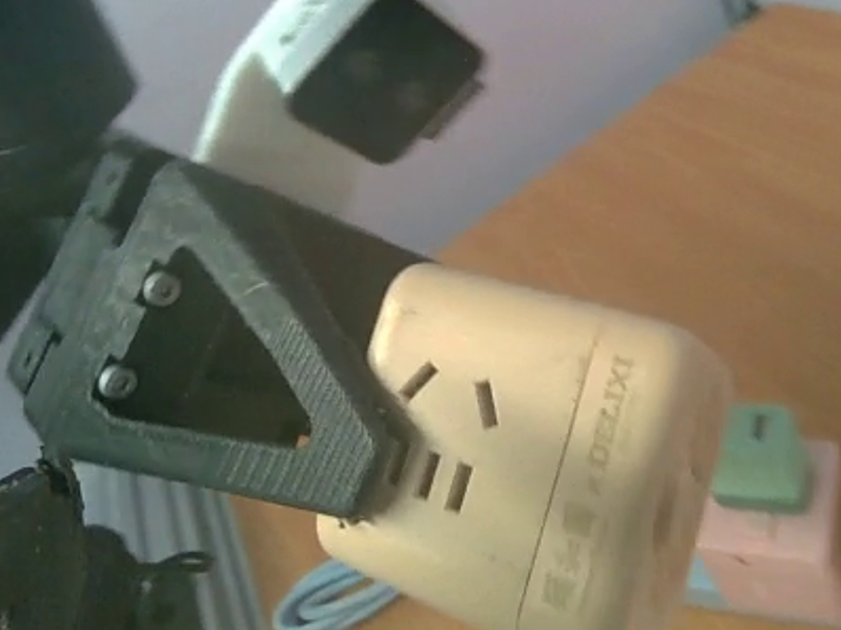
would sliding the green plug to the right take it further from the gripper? yes
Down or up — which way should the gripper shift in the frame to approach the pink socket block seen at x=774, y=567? down
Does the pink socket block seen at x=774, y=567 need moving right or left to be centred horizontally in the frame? left
